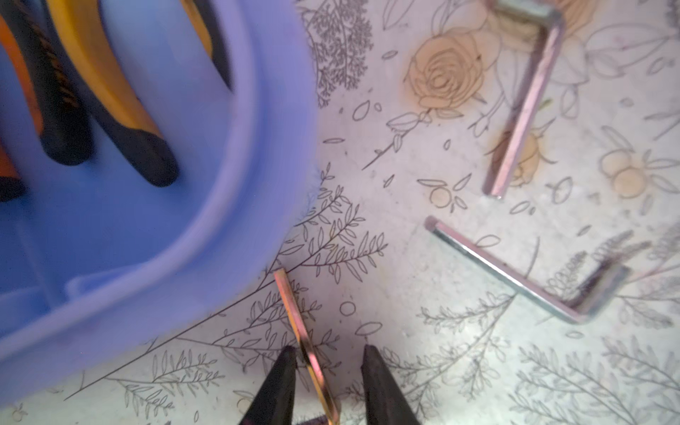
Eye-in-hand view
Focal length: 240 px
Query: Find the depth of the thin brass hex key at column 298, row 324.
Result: Maybe 9.9 centimeters.
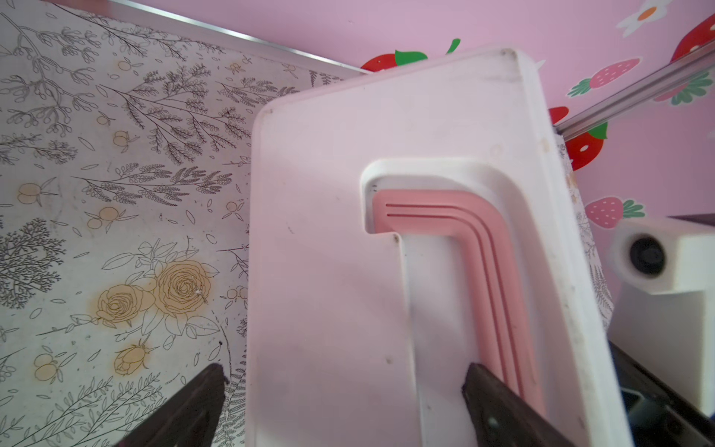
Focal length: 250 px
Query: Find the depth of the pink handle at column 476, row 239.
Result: Maybe 10.1 centimeters.
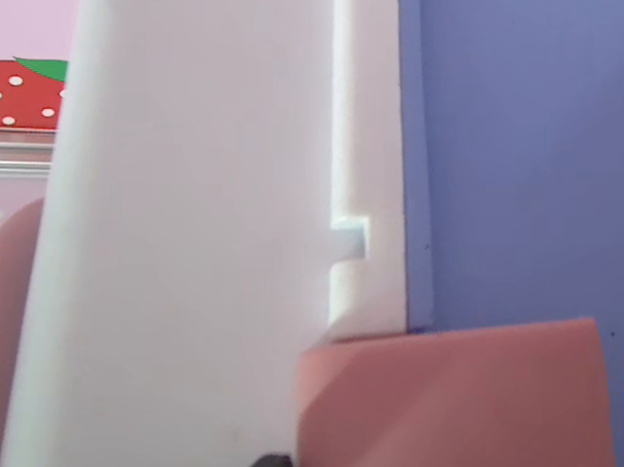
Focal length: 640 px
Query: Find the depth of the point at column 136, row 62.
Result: Maybe 13.1 centimeters.
